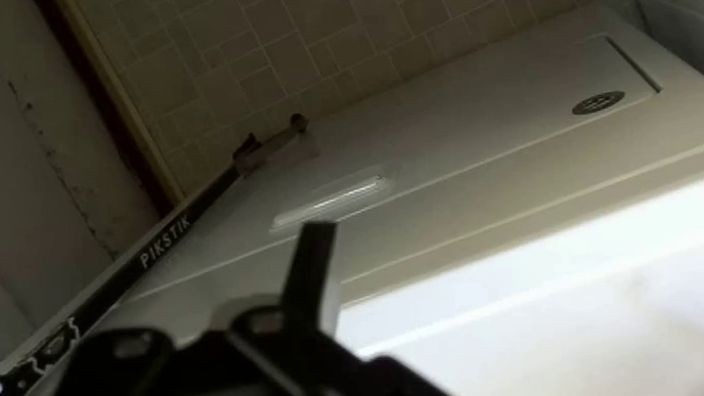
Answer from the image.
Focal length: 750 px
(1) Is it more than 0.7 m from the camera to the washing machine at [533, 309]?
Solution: nope
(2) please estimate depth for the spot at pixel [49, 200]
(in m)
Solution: 1.332
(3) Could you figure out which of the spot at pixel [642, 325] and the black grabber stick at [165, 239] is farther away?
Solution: black grabber stick at [165, 239]
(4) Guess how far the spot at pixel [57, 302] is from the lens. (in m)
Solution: 1.262
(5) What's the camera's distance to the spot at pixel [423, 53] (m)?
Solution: 1.413
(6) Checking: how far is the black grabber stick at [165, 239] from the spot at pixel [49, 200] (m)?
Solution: 0.498
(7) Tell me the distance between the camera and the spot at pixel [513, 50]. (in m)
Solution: 1.203
